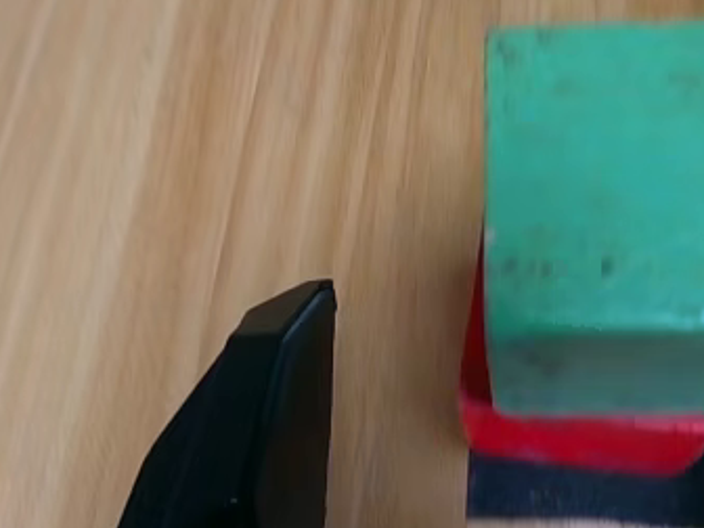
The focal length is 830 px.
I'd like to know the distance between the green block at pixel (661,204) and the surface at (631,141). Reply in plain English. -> Roughly 0.3 inches in a straight line.
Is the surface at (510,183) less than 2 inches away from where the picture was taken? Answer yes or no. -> No.
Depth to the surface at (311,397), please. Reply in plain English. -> The depth is 4.2 inches.
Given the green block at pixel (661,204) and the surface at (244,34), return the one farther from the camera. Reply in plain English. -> The surface at (244,34) sits farther back.
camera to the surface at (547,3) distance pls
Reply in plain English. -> It's roughly 7.9 inches from the lens.
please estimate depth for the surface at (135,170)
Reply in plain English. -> It's 7.8 inches away.
